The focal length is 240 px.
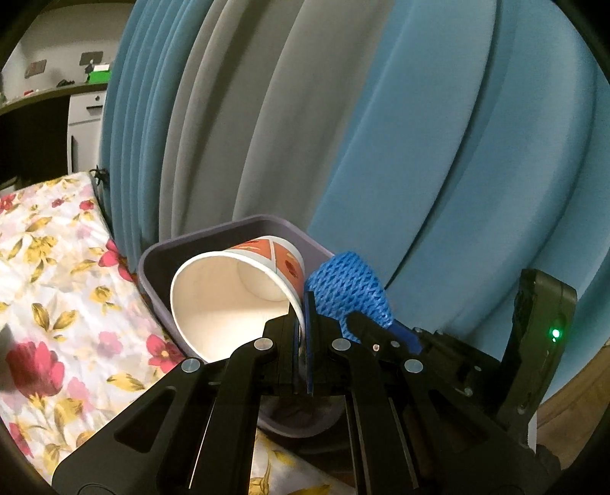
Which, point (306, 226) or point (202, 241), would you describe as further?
point (306, 226)

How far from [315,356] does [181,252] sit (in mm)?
218

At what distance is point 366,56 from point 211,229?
300 millimetres

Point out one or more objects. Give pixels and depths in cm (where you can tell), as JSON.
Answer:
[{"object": "paper cup", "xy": [244, 297], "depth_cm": 15.0}, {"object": "curtains", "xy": [419, 114], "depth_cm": 20.1}, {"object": "bedsheet", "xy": [57, 267]}]

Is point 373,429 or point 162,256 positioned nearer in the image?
point 373,429

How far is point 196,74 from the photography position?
0.865 ft

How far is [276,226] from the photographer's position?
35.1cm

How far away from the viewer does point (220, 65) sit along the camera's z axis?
24.0cm

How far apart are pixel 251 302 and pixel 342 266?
7.6 cm

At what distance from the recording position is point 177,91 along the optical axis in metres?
0.300

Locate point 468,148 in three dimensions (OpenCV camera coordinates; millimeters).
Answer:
(189, -107, 198)

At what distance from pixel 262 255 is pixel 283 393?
6.4cm

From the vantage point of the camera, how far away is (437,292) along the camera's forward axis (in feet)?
0.781

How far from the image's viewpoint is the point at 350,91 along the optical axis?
249mm

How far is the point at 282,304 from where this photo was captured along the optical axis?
0.155 metres

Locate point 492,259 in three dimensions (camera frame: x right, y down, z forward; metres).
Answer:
(0.210, 0.019, 0.191)

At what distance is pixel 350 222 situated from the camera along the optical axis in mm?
299

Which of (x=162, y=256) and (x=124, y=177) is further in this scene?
(x=124, y=177)
